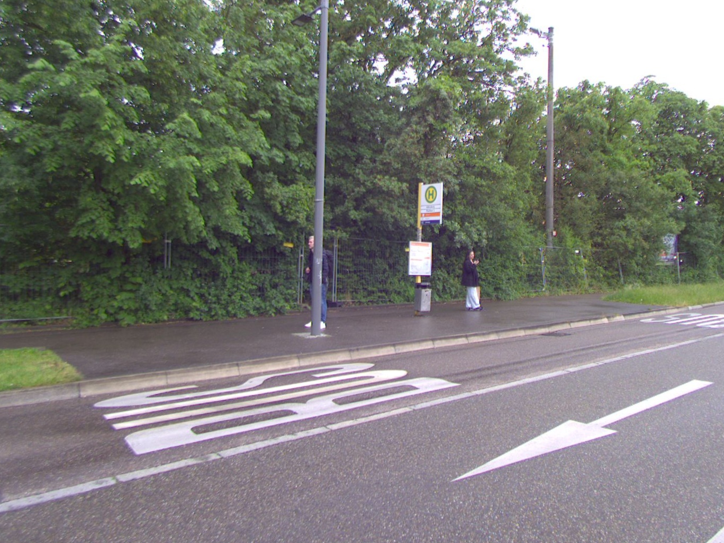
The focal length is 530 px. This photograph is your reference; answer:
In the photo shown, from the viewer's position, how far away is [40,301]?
11.0 m

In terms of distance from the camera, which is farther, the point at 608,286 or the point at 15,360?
the point at 608,286

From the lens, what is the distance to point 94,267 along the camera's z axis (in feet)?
38.0

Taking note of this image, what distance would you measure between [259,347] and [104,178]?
4827 millimetres

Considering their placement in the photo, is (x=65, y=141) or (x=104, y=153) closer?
(x=104, y=153)

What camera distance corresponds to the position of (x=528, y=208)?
24866 millimetres

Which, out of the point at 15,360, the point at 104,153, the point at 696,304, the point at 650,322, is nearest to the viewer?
the point at 15,360

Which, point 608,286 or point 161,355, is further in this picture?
point 608,286

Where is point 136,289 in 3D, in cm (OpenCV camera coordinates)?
(-483, 37, 1162)

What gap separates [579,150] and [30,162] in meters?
25.6

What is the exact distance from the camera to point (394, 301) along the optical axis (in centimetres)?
1656

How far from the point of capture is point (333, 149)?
52.4 feet

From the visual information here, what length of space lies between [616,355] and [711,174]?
116 feet

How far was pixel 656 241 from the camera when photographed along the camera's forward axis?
2632 cm

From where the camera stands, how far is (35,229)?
33.4 ft

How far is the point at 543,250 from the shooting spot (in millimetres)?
21689

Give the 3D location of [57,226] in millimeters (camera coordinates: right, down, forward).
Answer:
(-5922, -843, 10615)

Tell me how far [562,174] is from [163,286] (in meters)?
20.2

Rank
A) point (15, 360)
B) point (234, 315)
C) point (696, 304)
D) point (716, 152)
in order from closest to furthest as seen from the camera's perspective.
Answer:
point (15, 360) → point (234, 315) → point (696, 304) → point (716, 152)

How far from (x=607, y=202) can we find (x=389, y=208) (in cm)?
1775

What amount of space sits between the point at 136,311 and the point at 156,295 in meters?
0.56

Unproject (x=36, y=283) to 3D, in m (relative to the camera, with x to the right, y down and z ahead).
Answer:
(-6.55, 0.23, 11.00)

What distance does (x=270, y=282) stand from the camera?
1402 cm
